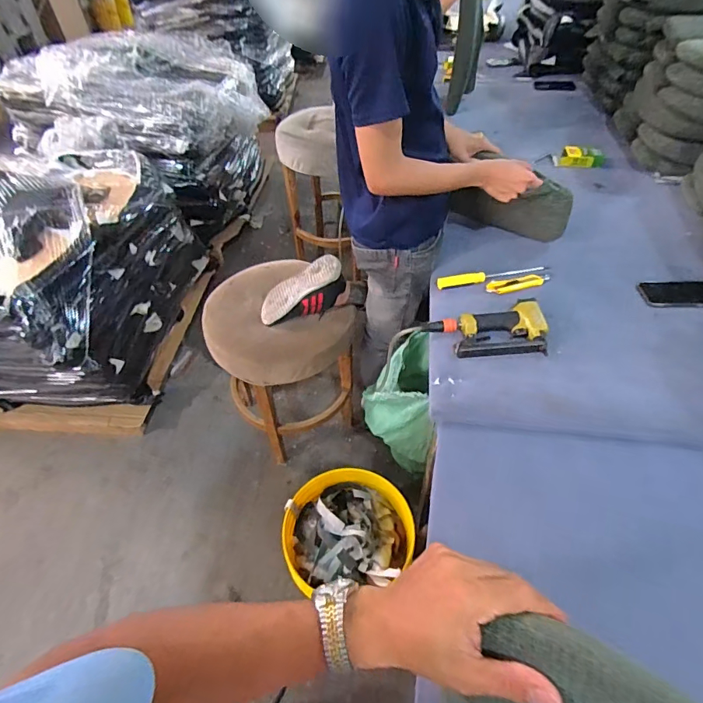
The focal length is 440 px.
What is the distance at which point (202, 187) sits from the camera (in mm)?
2143

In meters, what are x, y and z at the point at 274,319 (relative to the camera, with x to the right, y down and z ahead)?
(-0.220, -0.092, 1.245)

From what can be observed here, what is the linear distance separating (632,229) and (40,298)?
1.72m

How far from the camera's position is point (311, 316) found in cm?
127.6

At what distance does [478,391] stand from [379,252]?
1.306 ft

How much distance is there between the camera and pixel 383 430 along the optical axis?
1194mm

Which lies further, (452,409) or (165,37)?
(165,37)

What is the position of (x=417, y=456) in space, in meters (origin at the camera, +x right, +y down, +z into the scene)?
(0.181, 0.285, 1.196)

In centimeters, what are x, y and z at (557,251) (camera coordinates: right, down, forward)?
(54.7, -26.6, 116.5)

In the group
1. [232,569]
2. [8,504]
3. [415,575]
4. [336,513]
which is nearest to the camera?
[415,575]

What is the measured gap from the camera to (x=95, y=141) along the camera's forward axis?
191.3 centimetres

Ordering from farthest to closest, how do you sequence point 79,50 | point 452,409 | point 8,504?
point 79,50, point 8,504, point 452,409

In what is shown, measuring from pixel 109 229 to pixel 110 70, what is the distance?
2.905 ft

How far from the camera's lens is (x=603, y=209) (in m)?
1.24

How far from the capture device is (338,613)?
33.5cm

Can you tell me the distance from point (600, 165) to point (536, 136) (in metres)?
0.29

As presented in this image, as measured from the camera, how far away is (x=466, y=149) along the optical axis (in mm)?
1066

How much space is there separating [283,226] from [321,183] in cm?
46.7

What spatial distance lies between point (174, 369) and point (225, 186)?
104.2 cm

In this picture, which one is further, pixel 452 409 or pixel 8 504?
pixel 8 504

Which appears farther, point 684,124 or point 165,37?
point 165,37

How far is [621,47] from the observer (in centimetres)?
152.8

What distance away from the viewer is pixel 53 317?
1366 mm
